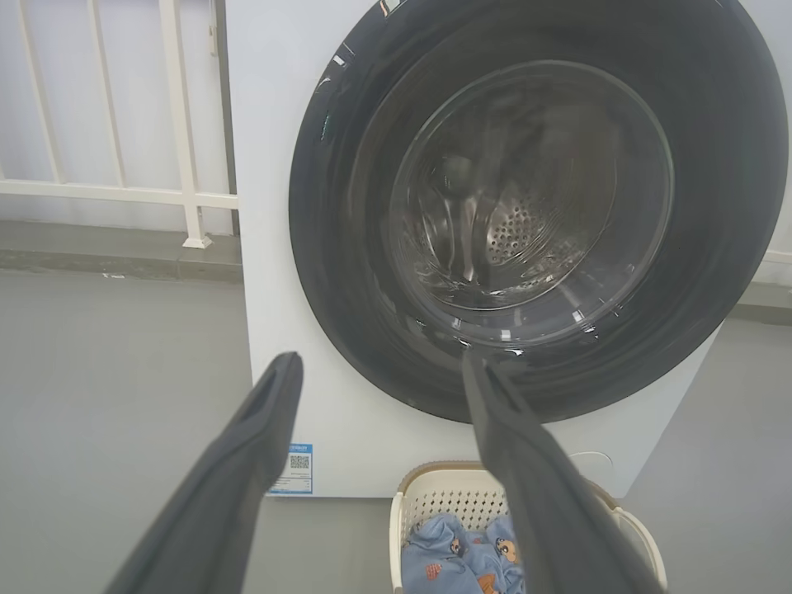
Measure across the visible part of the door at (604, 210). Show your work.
True size ≈ 47.4 cm
Endpoints: (289, 210), (779, 210)
Apparent size = 779 - 289 = 490 px
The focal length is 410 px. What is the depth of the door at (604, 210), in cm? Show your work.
Distance from the camera = focal length · true size / apparent size = 410 · 47.4 / 490 = 39.7 cm
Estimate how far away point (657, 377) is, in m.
0.472
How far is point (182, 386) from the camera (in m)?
0.841
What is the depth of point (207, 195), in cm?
127.3
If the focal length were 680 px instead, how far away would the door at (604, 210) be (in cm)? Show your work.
Distance from the camera = focal length · true size / apparent size = 680 · 47.4 / 490 = 65.8 cm
